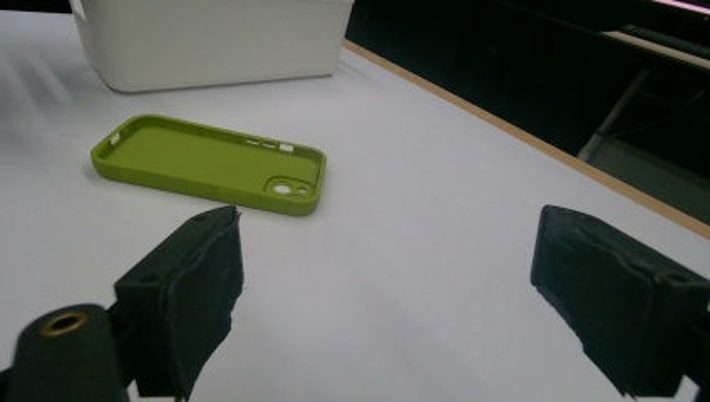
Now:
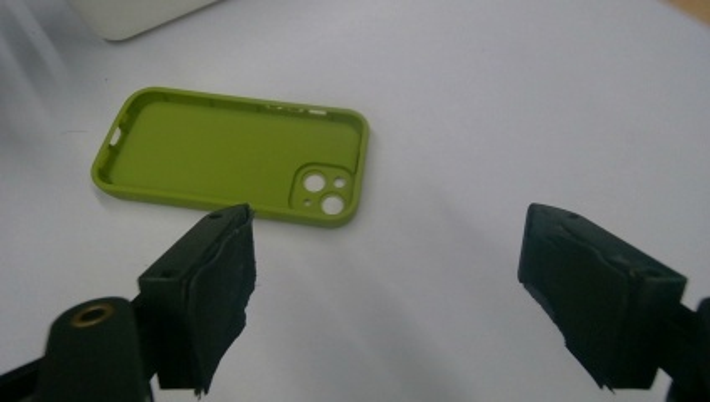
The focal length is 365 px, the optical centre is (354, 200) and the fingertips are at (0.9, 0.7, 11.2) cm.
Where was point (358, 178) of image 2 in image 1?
[318, 188]
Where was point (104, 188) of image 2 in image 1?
[101, 165]
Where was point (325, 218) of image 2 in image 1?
[292, 200]
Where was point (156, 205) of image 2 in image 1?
[144, 186]
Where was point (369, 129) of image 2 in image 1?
[326, 161]
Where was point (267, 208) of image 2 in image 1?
[243, 190]
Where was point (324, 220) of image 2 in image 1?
[291, 204]
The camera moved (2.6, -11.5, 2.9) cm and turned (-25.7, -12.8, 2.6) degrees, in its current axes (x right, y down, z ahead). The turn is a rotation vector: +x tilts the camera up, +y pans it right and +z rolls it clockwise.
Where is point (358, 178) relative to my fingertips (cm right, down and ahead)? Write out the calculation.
Same point in image 1: (318, 188)
Lens distortion: small
Corrected for the turn = (318, 188) rotated by (25.7, 12.8, -2.6) degrees = (397, 8)
Shift in y = 8 - 178 = -170 px
Pixels from centre = 8 - 200 = -192 px
Depth = (focal length * move down - pixels from centre * move ahead) / shift = (365 * (-11.5) - (-192) * 2.9) / (-170) = (-4197.5 - (-556.8)) / (-170) = -3640.7 / (-170) = 21.4 cm
Right of the camera = (x - centre x) * depth / focal length = (358 - 354) * 21.4 / 365 = 0.2 cm
Down from the camera = (y - centre y) * depth / focal length = (178 - 200) * 21.4 / 365 = -1.3 cm
Offset = (right, down, depth) - fingertips = (0.2, -1.3, 21.4) - (0.9, 0.7, 11.2) = (-0.7, -2.0, 10.2) cm
Would closing now pinch that exact spot? no
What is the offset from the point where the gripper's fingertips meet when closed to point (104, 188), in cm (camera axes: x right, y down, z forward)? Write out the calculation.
Same point in image 1: (101, 165)
Lens distortion: small
Corrected for the turn = (101, 165) rotated by (25.7, 12.8, -2.6) degrees = (177, 7)
Shift in y = 7 - 188 = -181 px
Pixels from centre = 7 - 200 = -193 px
Depth = (focal length * move down - pixels from centre * move ahead) / shift = (365 * (-11.5) - (-193) * 2.9) / (-181) = (-4197.5 - (-559.7)) / (-181) = -3637.8 / (-181) = 20.1 cm
Right of the camera = (x - centre x) * depth / focal length = (104 - 354) * 20.1 / 365 = -13.8 cm
Down from the camera = (y - centre y) * depth / focal length = (188 - 200) * 20.1 / 365 = -0.7 cm
Offset = (right, down, depth) - fingertips = (-13.8, -0.7, 20.1) - (0.9, 0.7, 11.2) = (-14.7, -1.4, 8.9) cm
Would closing now pinch that exact spot? no
